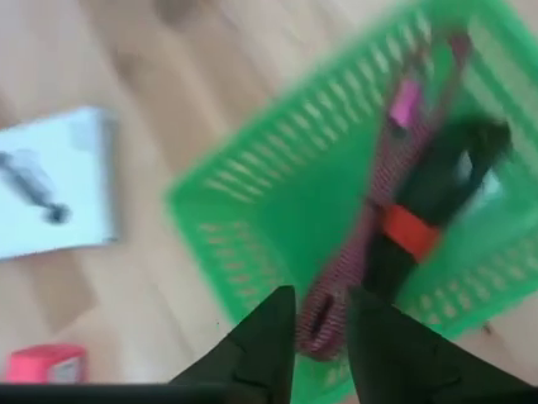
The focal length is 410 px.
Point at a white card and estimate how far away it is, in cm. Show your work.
Location: (36, 208)
Opposite edges: (27, 124), (45, 250)
Span in pixels = sqrt((45 - 27)^2 + (250 - 124)^2) = 127 px
Physical span ≈ 8.3 cm
Depth = focal length * physical span / span in pixels = 410 * 8.3 / 127 = 26.8 cm
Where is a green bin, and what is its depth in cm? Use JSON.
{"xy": [263, 204], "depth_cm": 22.4}
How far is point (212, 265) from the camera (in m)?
0.178
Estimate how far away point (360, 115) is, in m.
0.199
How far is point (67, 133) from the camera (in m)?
0.256
